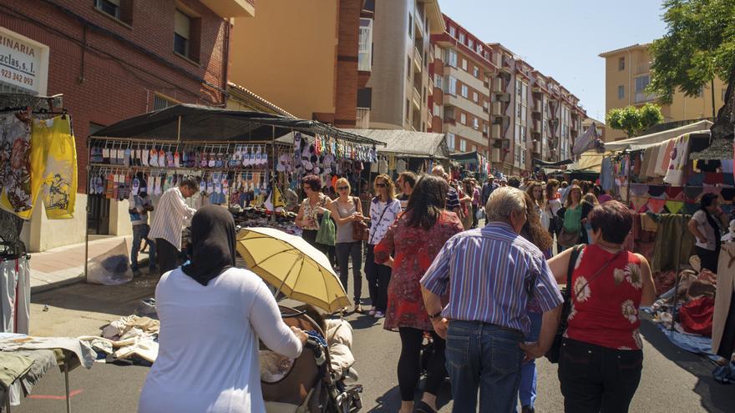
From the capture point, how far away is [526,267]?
314 centimetres

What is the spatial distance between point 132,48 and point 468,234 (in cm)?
1329

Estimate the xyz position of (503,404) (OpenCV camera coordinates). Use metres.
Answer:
(0.71, 1.04, 3.09)

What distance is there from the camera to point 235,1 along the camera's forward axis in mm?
17656

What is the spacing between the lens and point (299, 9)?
27.2m

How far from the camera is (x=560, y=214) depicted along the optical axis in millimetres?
12828

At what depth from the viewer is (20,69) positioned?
36.2 ft

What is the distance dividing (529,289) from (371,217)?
493 cm

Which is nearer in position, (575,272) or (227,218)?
(227,218)

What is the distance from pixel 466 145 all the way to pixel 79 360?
59.4 metres

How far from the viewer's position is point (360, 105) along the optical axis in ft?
122

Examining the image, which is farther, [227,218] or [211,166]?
[211,166]

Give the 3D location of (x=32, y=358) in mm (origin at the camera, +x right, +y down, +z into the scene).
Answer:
(-1903, 863, 3342)

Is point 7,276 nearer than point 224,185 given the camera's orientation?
Yes

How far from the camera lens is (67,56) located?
12.2 m

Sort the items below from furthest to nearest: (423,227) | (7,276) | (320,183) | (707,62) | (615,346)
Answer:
1. (707,62)
2. (320,183)
3. (7,276)
4. (423,227)
5. (615,346)

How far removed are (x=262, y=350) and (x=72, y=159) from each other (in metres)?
3.77

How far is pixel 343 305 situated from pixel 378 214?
358 centimetres

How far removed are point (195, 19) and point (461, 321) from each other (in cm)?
1670

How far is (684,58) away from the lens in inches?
1090

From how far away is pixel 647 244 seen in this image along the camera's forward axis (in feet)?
34.9

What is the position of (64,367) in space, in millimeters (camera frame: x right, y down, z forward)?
(-1897, 1010, 3689)

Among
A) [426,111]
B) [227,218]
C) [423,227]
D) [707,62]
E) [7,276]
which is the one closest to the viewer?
[227,218]
